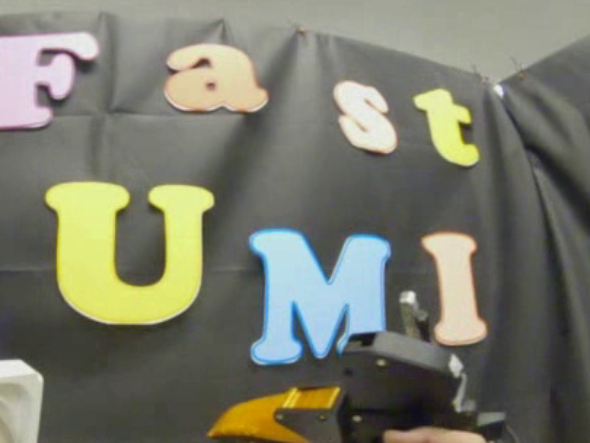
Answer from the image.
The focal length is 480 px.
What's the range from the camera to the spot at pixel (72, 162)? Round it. Around 92 cm.
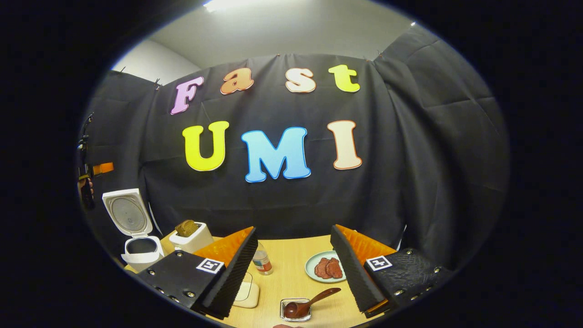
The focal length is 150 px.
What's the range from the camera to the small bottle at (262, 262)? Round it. Around 40 cm.
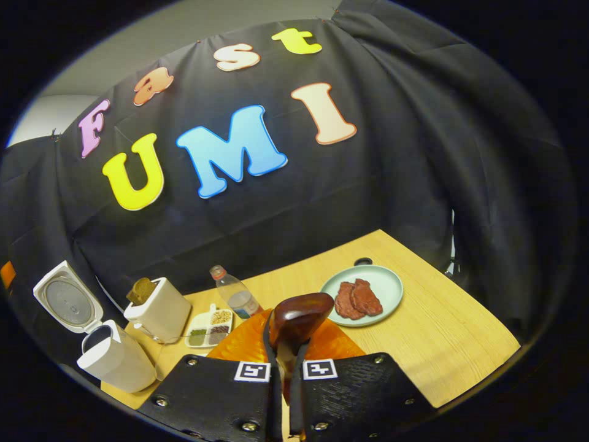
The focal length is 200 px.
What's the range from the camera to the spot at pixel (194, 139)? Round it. Around 62 cm.
